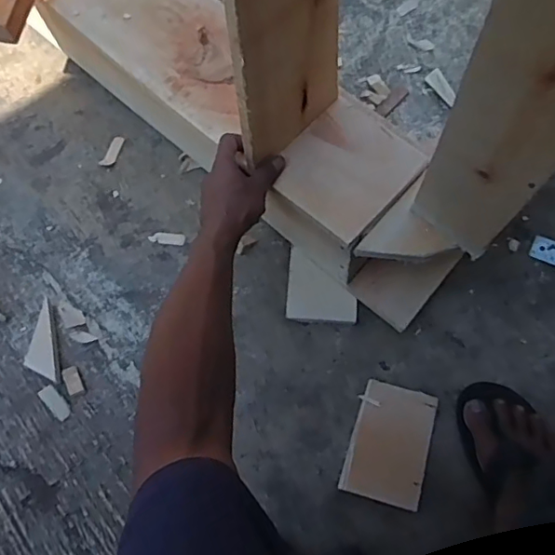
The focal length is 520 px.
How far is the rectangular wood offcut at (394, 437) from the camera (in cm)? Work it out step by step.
Edge pixels: (405, 388), (377, 501)
True size ≈ 15.6 cm
Size in the image = √((405 − 377)² + (501 − 388)²) = 116 px
Distance from the camera = focal length × true size ÷ size in the image = 520 × 15.6 ÷ 116 = 69.9 cm
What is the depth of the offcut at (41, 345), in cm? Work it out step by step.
Edge pixels: (45, 296), (55, 383)
True size ≈ 12.3 cm
Size in the image = √((55 − 45)² + (383 − 296)²) = 88 px
Distance from the camera = focal length × true size ÷ size in the image = 520 × 12.3 ÷ 88 = 72.7 cm
